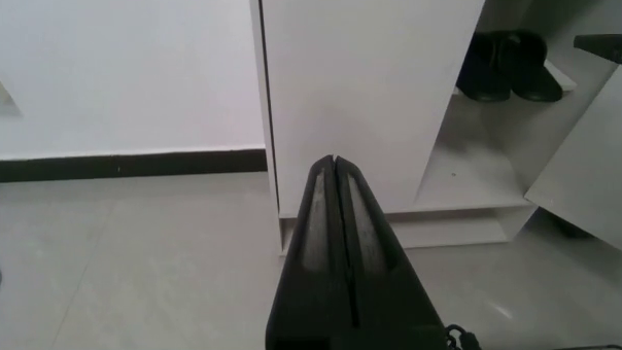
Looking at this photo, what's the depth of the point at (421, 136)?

Approximately 45 cm.

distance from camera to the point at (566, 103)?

47 cm.

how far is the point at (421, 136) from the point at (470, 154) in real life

About 23 cm.

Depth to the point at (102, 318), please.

Roughly 54 cm from the viewpoint.

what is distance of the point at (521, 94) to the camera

It's about 45 cm away.

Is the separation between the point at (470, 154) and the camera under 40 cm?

no

